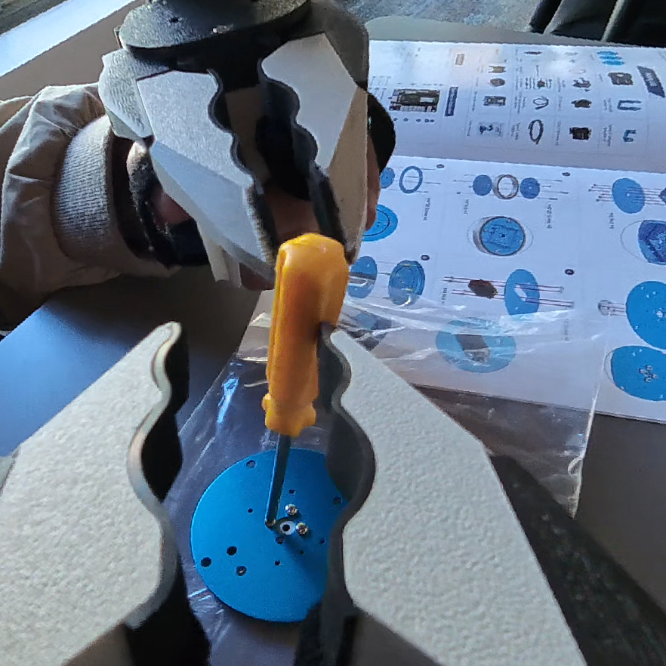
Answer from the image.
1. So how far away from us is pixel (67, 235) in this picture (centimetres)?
It's roughly 33.2 centimetres from the lens.
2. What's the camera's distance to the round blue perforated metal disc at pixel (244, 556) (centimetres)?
Close to 23.8 centimetres.
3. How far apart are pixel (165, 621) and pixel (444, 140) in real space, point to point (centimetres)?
Approximately 44.2 centimetres.
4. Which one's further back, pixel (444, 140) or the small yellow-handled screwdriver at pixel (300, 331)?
Pixel (444, 140) sits farther back.
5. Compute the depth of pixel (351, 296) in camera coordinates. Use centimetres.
35.7 centimetres.
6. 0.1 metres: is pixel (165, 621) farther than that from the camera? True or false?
false
